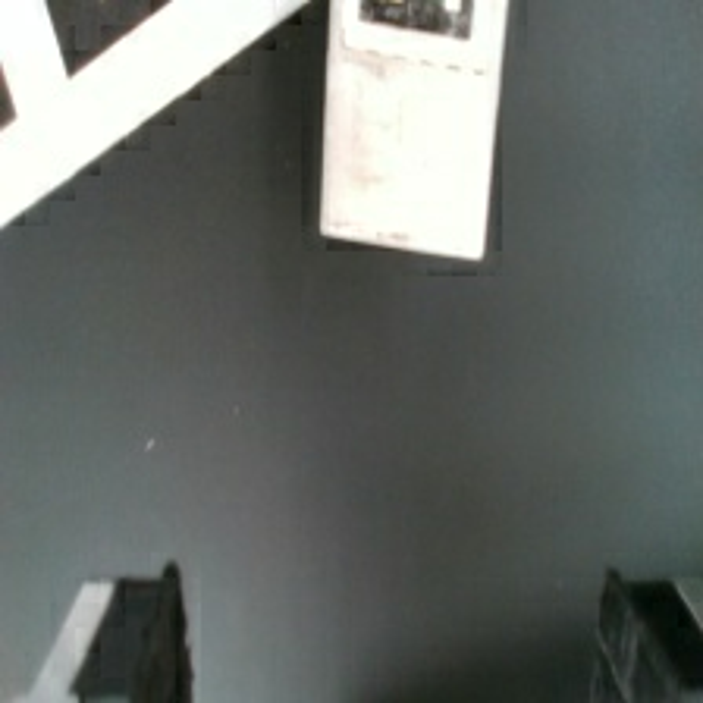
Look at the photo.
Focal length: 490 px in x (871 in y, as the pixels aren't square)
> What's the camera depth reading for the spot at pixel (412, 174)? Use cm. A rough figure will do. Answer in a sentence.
It's 9 centimetres away.
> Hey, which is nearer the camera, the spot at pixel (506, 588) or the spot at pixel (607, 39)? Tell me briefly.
Going with the spot at pixel (607, 39).
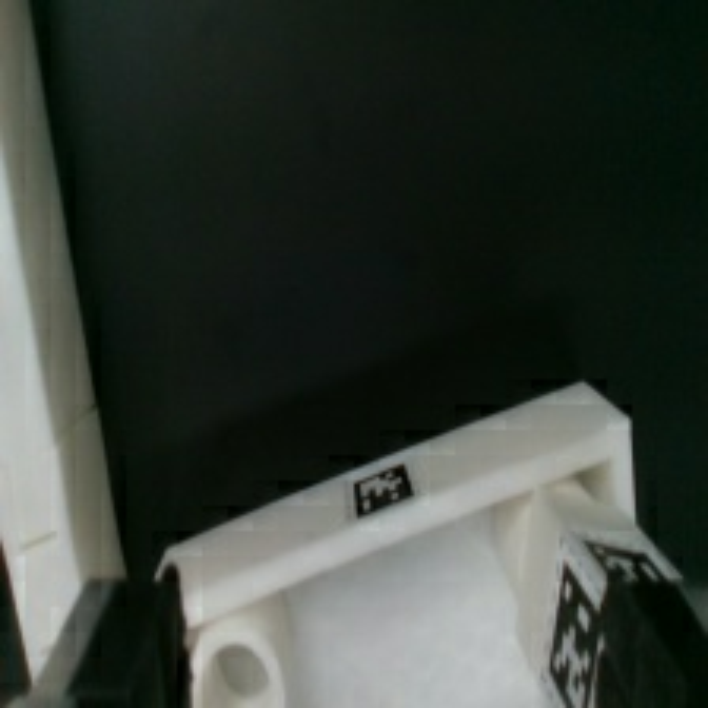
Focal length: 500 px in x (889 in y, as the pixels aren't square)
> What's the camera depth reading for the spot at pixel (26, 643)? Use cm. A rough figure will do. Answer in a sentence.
It's 16 centimetres away.
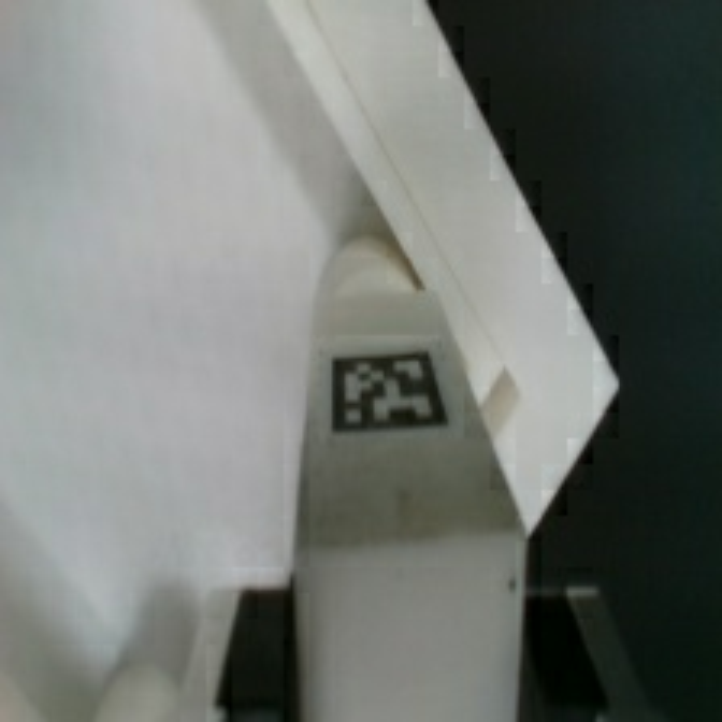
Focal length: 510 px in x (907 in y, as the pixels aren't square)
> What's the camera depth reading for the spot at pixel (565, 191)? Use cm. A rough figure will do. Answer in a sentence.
It's 16 centimetres away.
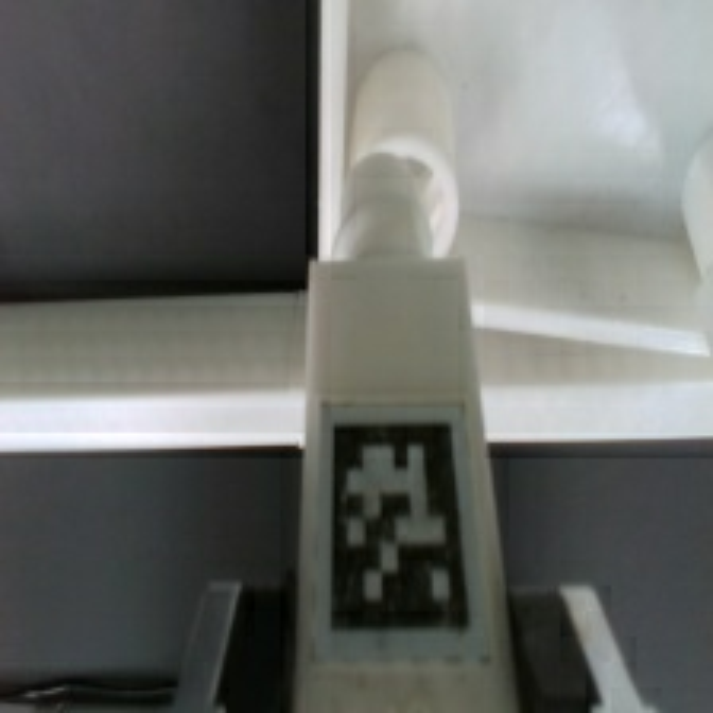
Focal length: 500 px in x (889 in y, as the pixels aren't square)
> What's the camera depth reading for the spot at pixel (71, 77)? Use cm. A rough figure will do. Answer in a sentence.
It's 17 centimetres away.
